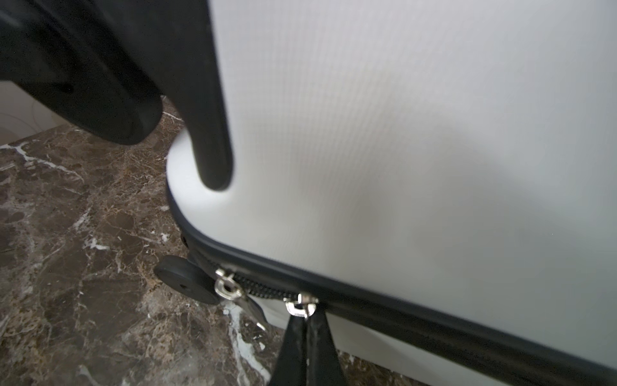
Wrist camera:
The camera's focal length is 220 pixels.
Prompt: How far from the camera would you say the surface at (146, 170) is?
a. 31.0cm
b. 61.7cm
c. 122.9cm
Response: a

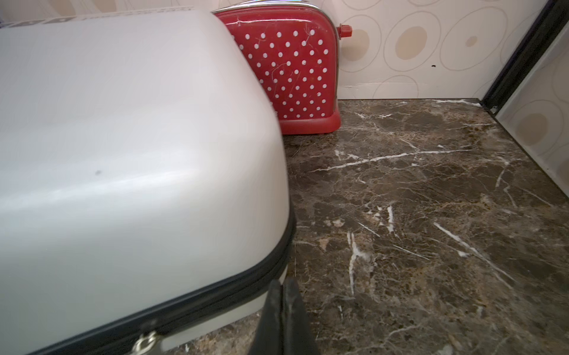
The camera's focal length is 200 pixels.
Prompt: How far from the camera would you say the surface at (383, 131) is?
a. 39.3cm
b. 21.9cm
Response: a

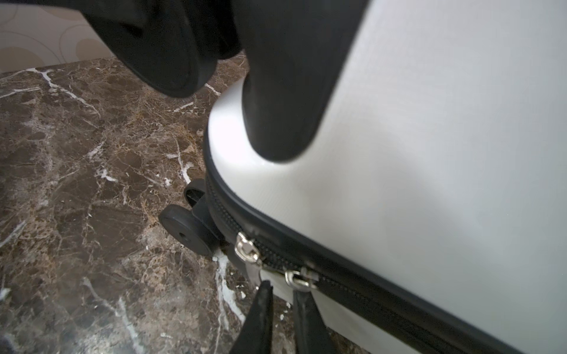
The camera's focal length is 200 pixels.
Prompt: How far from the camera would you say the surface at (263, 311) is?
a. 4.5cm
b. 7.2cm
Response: b

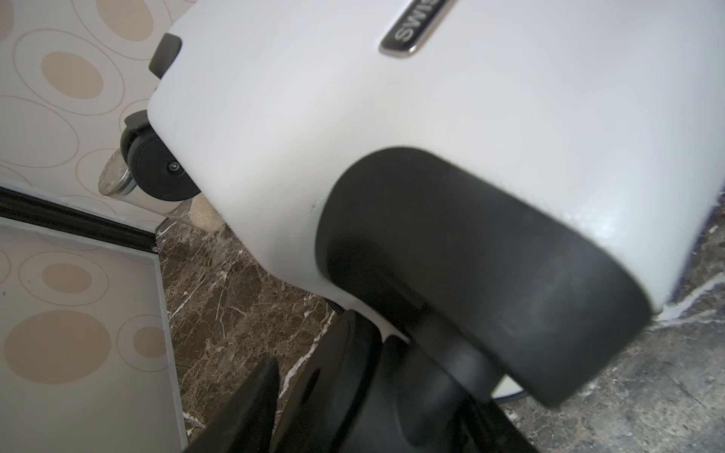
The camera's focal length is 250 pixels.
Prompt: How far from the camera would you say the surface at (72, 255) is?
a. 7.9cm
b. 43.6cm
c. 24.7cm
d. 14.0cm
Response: b

